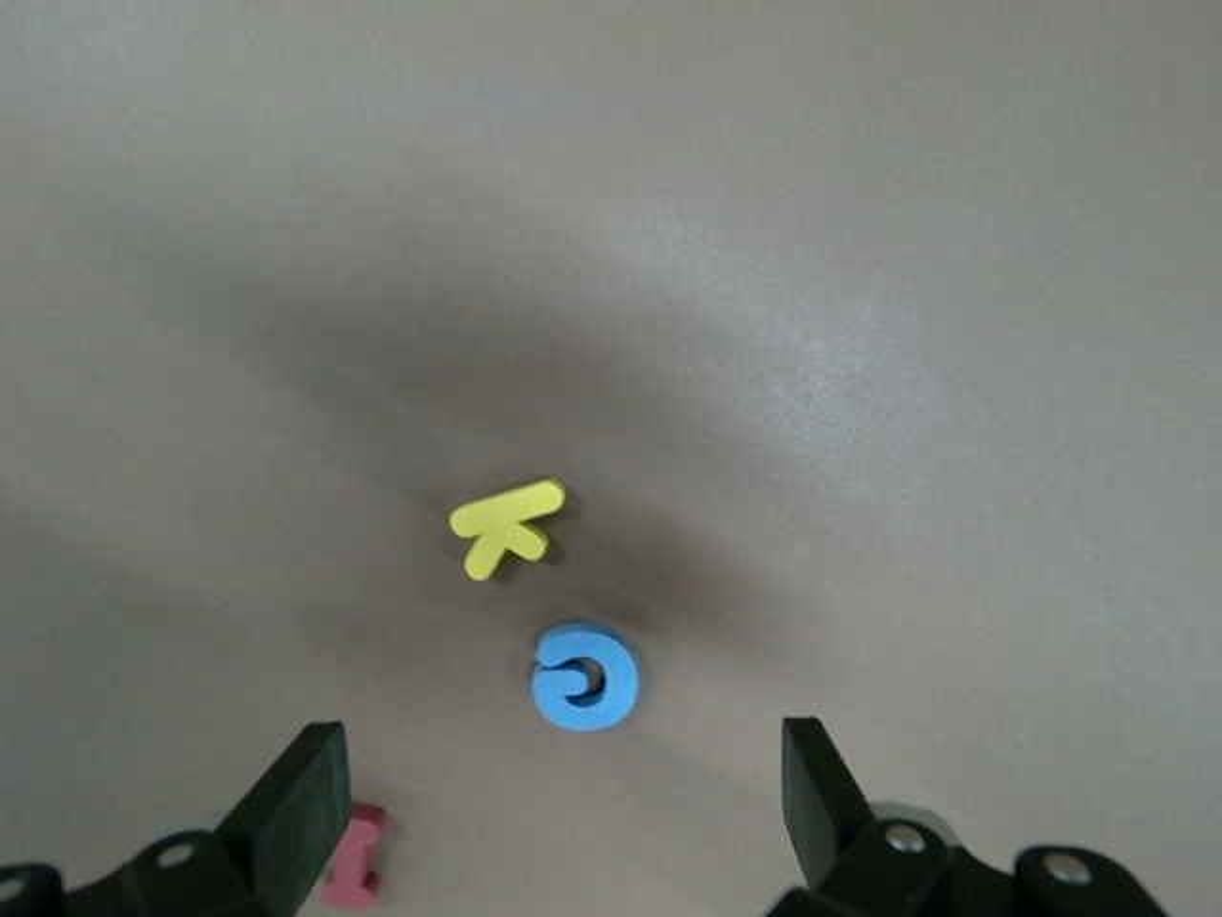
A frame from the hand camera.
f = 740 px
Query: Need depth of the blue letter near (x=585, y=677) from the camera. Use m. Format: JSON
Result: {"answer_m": 0.22}
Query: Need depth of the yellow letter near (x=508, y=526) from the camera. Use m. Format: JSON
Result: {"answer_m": 0.21}
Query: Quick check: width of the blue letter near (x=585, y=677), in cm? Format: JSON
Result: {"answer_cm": 3}
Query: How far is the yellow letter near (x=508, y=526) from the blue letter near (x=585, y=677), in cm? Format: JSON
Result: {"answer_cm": 5}
